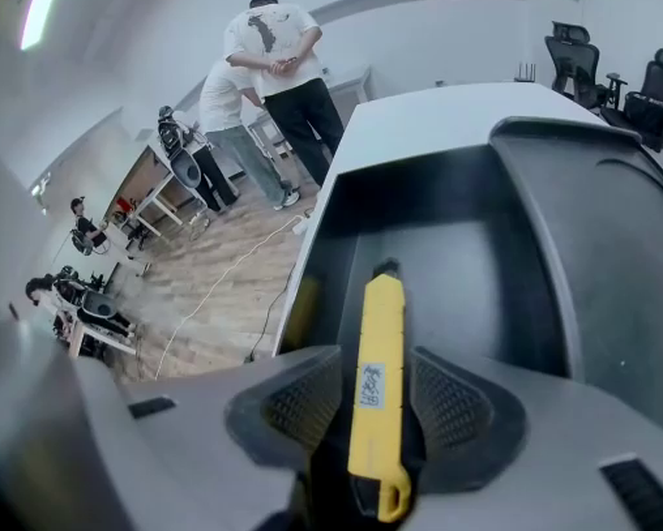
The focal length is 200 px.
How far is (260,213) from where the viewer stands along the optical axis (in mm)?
1951

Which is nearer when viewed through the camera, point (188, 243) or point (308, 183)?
point (308, 183)

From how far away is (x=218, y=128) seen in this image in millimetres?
1113

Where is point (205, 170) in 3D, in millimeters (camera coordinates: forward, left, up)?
(2034, 1529, 1071)

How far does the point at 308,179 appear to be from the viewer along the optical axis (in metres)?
1.946

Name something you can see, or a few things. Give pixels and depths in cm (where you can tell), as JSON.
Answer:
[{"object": "yellow utility knife", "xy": [377, 388]}, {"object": "black box", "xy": [467, 231], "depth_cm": 13.2}]

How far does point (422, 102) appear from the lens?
0.350 metres

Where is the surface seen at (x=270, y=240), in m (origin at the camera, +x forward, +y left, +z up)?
(1.620, 0.506, 0.200)

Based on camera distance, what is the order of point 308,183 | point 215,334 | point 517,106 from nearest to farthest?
point 517,106, point 215,334, point 308,183

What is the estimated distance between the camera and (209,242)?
211.3 centimetres

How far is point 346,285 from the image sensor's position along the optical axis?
164mm

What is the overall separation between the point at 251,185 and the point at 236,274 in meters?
1.490

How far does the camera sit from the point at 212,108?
1033 mm

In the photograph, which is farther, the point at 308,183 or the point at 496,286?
the point at 308,183

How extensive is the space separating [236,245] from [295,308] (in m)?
1.908

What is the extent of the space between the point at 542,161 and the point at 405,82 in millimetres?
2464

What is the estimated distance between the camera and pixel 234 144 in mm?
1228

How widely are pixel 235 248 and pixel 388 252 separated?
188.5cm
